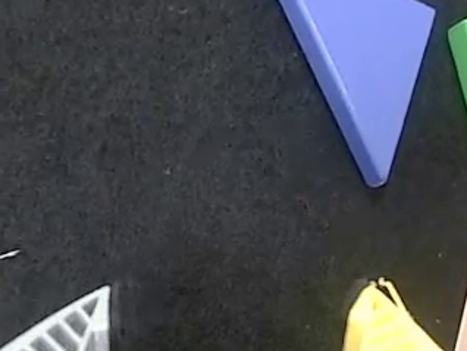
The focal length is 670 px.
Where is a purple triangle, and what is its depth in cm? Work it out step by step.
Location: (357, 55)
Edge pixels: (308, 66), (433, 7)
Span in pixels = √((433 − 308)² + (66 − 7)²) = 138 px
Actual span ≈ 3.6 cm
Distance from the camera = focal length × actual span ÷ span in pixels = 670 × 3.6 ÷ 138 = 17.5 cm
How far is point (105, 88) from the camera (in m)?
0.155
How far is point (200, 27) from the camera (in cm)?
16.2
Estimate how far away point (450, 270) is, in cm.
16.7
